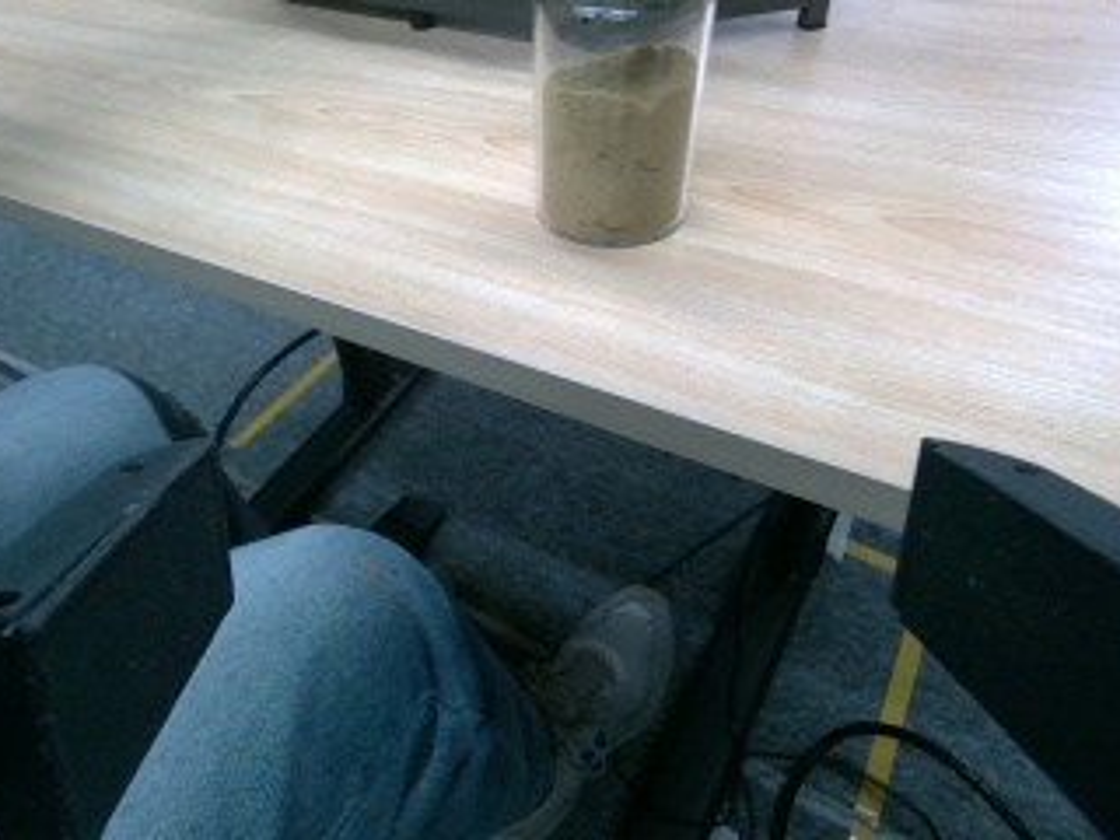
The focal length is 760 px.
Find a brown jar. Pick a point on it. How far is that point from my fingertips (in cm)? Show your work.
Where the fingertips would meet: pixel (552, 464), depth ≈ 11.2 cm
Brown jar: pixel (621, 141), depth ≈ 22.8 cm
Forward = object depth - fingertip depth = 22.8 - 11.2 = 11.6 cm
Right of the fingertips ≈ 3.0 cm
Down from the fingertips ≈ -9.0 cm
Distance = √(forward² + right² + down²) = √(11.6² + 3.0² + (-9.0)²) = 15.0 cm
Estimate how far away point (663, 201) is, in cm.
24.6
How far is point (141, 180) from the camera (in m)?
0.314
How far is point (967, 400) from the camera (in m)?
0.195
